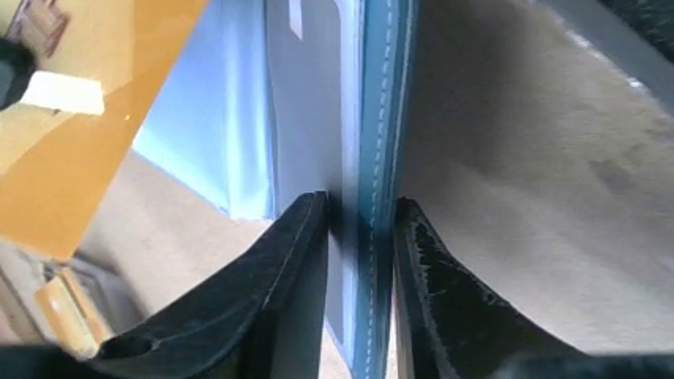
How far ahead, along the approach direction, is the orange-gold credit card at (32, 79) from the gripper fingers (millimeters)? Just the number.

16

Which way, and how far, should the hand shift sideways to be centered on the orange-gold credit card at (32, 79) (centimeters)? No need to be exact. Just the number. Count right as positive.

-7

